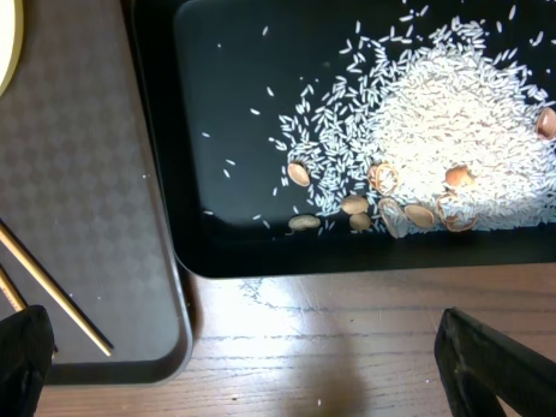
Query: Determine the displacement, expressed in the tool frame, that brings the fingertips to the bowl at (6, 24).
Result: 16.4 centimeters to the left, then 7.0 centimeters up, then 22.3 centimeters forward
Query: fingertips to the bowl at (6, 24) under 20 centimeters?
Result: Nope
